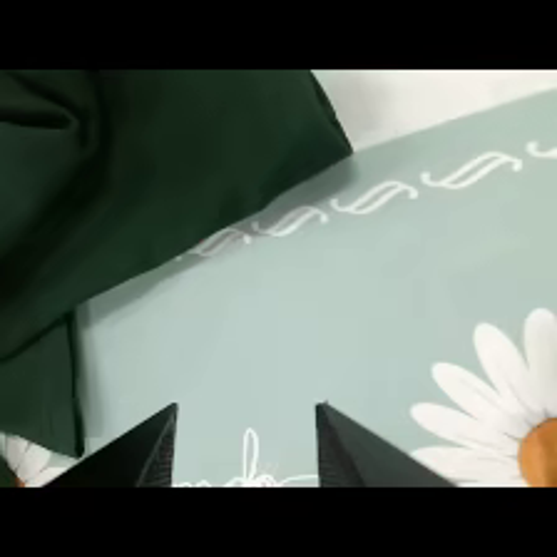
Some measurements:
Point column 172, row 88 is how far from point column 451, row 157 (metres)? 0.12 metres.
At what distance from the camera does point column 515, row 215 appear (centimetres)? 21 centimetres.
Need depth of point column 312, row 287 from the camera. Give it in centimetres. 25 centimetres.
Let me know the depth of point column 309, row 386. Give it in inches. 10 inches.
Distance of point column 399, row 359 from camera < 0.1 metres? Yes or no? No.
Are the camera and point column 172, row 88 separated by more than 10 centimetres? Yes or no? Yes.
